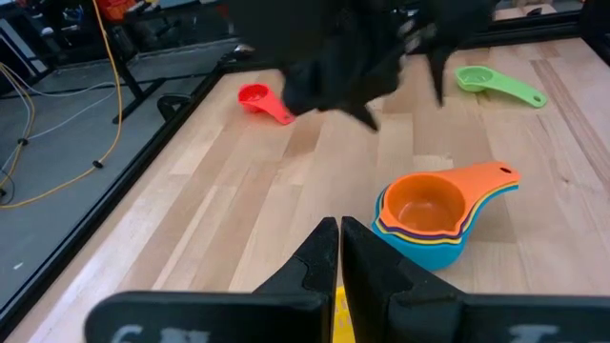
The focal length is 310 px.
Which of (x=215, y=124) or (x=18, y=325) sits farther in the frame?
(x=215, y=124)

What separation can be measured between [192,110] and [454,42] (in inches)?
21.17

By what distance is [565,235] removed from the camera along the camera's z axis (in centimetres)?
29.0

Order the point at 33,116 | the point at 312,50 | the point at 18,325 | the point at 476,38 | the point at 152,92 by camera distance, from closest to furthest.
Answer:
the point at 312,50
the point at 18,325
the point at 476,38
the point at 152,92
the point at 33,116

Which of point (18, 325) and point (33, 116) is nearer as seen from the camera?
point (18, 325)

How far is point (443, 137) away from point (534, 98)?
5.73 inches

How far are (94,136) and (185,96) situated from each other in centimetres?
267.2

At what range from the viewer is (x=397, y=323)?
0.05m

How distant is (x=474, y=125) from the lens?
1.415ft

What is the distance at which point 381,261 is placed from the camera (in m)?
0.07

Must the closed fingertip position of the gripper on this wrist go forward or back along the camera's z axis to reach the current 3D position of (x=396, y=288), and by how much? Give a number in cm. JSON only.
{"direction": "back", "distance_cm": 5.0}

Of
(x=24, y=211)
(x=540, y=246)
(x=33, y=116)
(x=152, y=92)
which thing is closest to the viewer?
(x=540, y=246)

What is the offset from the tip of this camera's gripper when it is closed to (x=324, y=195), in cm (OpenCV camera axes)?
(1.2, 0.7, 28.5)

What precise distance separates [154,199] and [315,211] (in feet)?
0.83

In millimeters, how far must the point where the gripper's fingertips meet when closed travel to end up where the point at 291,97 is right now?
203

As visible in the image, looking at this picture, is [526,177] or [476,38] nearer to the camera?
[526,177]

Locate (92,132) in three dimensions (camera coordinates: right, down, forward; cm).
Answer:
(-196.2, -38.7, 279.5)

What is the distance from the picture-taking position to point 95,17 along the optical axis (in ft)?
6.87

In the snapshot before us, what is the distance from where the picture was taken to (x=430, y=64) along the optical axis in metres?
0.27

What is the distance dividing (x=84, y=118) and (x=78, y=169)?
3.215 feet

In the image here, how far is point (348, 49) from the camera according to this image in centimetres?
22.2

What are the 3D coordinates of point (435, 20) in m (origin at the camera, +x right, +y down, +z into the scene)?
(0.097, -0.118, 0.233)

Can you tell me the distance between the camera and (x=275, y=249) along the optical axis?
351 mm

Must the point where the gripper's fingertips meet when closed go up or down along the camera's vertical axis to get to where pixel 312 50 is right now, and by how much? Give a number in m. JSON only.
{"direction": "up", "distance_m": 0.094}

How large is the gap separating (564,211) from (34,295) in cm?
59.8

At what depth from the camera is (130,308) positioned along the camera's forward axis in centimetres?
3.5

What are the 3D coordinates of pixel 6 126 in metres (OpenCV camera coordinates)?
(-3.271, -0.532, 3.319)
